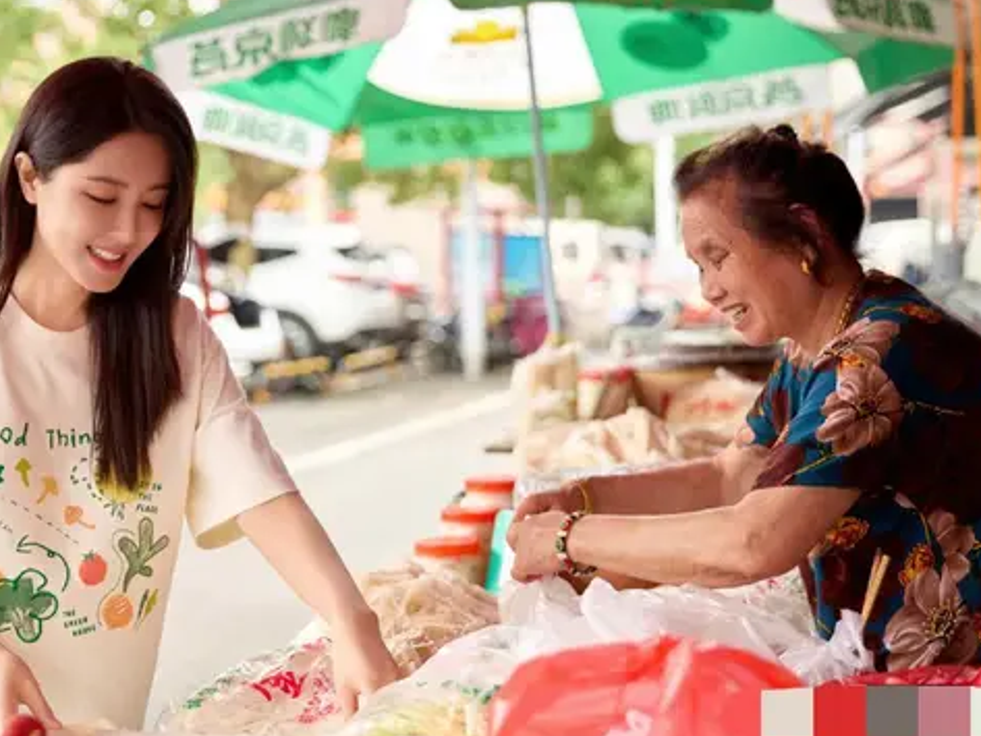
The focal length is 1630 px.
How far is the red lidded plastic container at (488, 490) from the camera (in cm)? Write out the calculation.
Opposite edges: (462, 485), (513, 492)
Actual span ≈ 13.0 cm
Apparent span = √((513 - 462)² + (492 - 485)²) = 51 px
Distance from the camera = focal length × actual span / apparent span = 1630 × 13.0 / 51 = 415.5 cm
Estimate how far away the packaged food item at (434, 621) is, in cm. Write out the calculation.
Opposite edges: (394, 658), (495, 599)
Actual span ≈ 20.1 cm
Apparent span = √((495 - 394)² + (658 - 599)²) = 117 px
Distance from the camera = focal length × actual span / apparent span = 1630 × 20.1 / 117 = 280.0 cm
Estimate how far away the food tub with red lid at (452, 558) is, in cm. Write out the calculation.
Opposite edges: (415, 541), (485, 573)
Actual span ≈ 16.7 cm
Apparent span = √((485 - 415)² + (573 - 541)²) = 77 px
Distance from the camera = focal length × actual span / apparent span = 1630 × 16.7 / 77 = 353.5 cm
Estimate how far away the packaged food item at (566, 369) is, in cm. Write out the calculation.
Opposite edges: (568, 343), (565, 392)
Actual span ≈ 17.5 cm
Apparent span = √((568 - 565)² + (392 - 343)²) = 49 px
Distance from the camera = focal length × actual span / apparent span = 1630 × 17.5 / 49 = 582.1 cm
